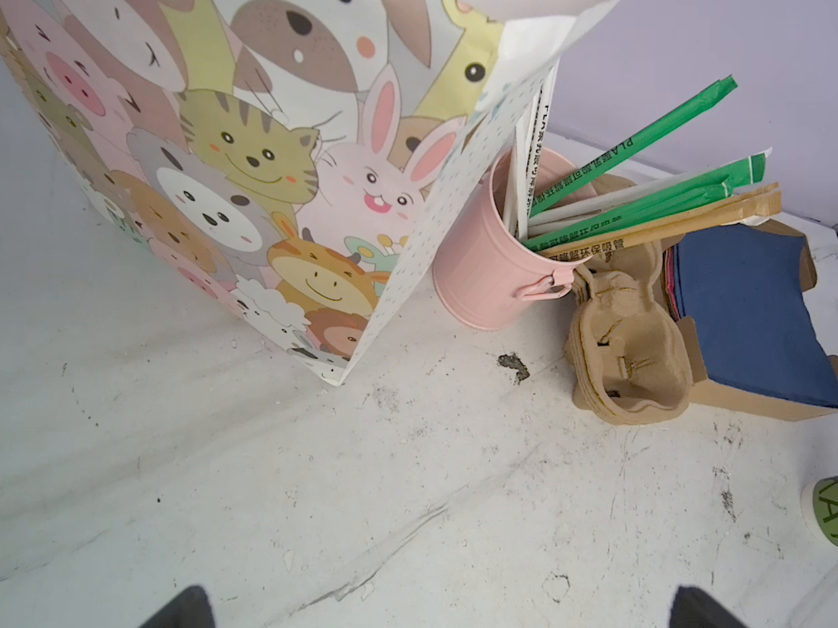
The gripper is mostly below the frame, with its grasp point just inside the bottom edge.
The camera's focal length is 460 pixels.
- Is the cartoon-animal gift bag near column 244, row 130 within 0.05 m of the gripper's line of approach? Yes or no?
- no
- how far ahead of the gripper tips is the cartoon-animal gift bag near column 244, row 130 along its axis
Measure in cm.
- roughly 11.3 cm
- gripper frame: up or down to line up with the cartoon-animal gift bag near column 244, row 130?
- up
